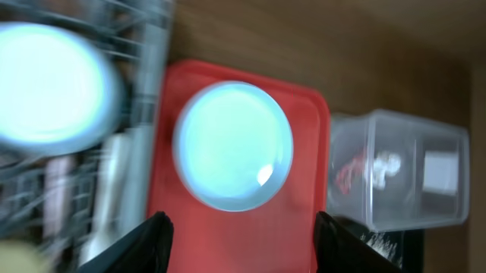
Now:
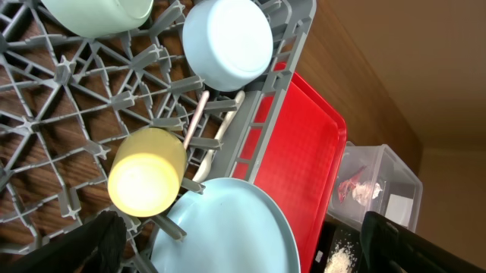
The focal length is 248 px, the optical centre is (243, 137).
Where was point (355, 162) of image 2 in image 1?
[346, 143]
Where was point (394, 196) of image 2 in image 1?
[431, 155]
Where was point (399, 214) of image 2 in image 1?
[442, 179]
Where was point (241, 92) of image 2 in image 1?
[117, 137]
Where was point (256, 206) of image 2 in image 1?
out of view
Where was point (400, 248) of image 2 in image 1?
on the gripper
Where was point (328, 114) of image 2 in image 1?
[291, 93]
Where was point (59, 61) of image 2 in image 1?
out of view
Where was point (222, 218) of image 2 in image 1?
out of view
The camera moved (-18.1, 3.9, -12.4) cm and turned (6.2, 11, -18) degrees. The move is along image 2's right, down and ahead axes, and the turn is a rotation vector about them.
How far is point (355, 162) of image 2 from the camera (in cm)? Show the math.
Match in image 1: (346, 143)
Lens distortion: small
Corrected for the turn = (346, 143) rotated by (-6.2, -11, 18) degrees = (285, 192)
Disparity in x = 285 - 355 = -70 px
Pixels from centre = 285 - 243 = 42 px
Depth = (focal length * move right - pixels from centre * move ahead) / disparity = (248 * (-18.1) - 42 * (-12.4)) / (-70) = (-4488.8 - (-520.8)) / (-70) = -3968 / (-70) = 56.7 cm
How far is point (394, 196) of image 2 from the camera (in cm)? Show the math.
Match in image 1: (431, 155)
Lens distortion: small
Corrected for the turn = (431, 155) rotated by (-6.2, -11, 18) degrees = (352, 224)
Disparity in x = 352 - 394 = -42 px
Pixels from centre = 352 - 243 = 109 px
Depth = (focal length * move right - pixels from centre * move ahead) / disparity = (248 * (-18.1) - 109 * (-12.4)) / (-42) = (-4488.8 - (-1351.6)) / (-42) = -3137.2 / (-42) = 74.7 cm
